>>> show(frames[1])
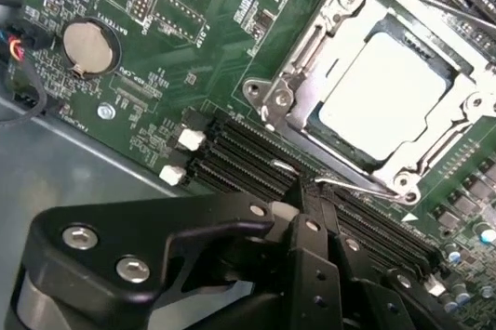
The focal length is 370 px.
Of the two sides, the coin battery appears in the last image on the left.
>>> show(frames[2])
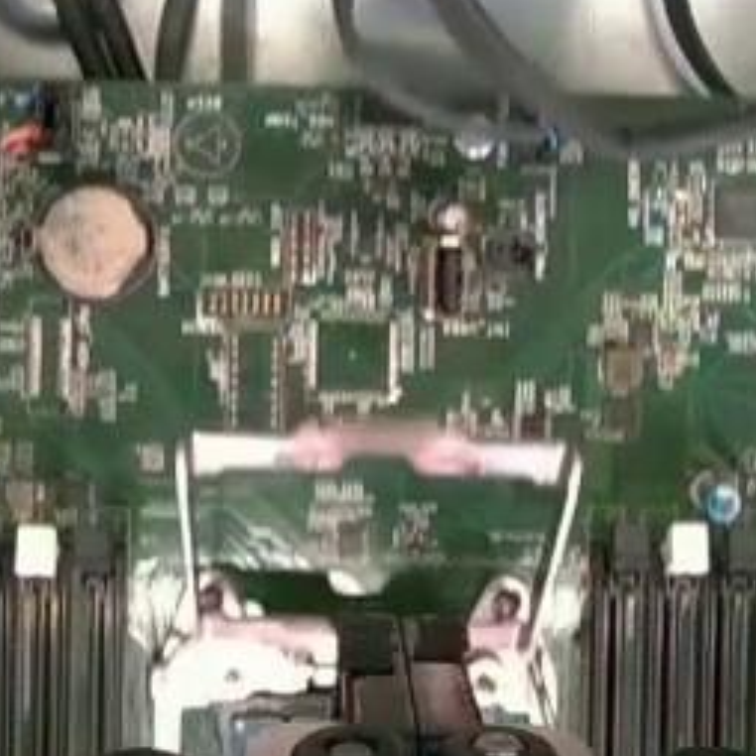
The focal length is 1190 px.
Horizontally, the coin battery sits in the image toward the left.
